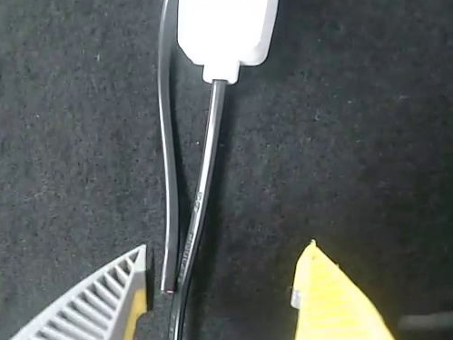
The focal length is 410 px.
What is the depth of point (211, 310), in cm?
13.6
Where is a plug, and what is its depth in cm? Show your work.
Position in the image: (227, 17)
Edges: (178, 32), (271, 32)
Apparent size = 271 − 178 = 93 px
Actual size ≈ 3.0 cm
Distance = focal length × actual size / apparent size = 410 × 3.0 / 93 = 13.2 cm
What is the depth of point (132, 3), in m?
0.158
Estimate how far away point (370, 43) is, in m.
0.129
